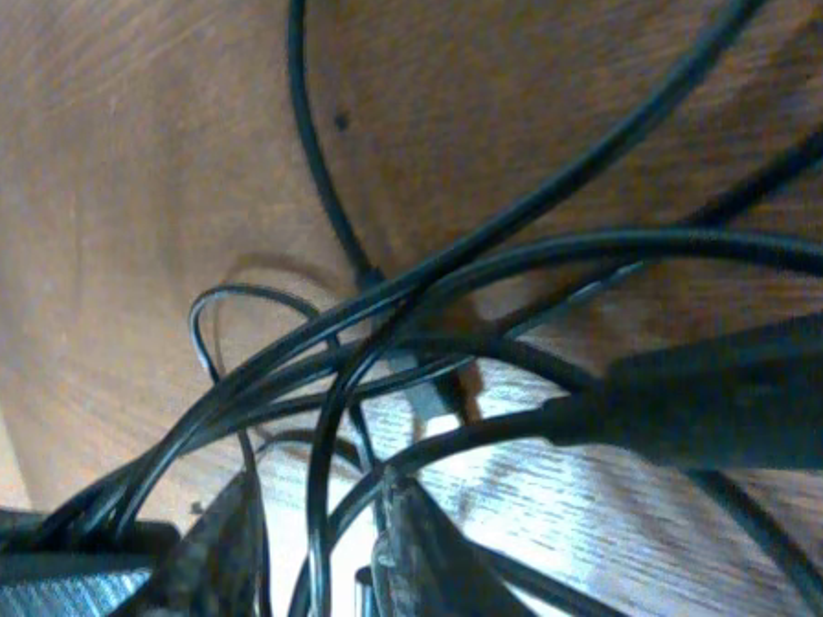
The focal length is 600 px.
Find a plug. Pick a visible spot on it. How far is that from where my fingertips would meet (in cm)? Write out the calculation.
Where the fingertips would meet: at (329, 503), depth ≈ 9.5 cm
Plug: at (787, 395), depth ≈ 6.0 cm
Ahead = object depth - fingertip depth = 6.0 - 9.5 = -3.5 cm
Right of the fingertips ≈ 4.7 cm
Down from the fingertips ≈ -2.3 cm
Straight-line distance = √(ahead² + right² + down²) = √((-3.5)² + 4.7² + (-2.3)²) = 6.3 cm
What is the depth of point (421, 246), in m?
0.126
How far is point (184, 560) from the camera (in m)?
0.064
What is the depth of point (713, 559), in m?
0.094
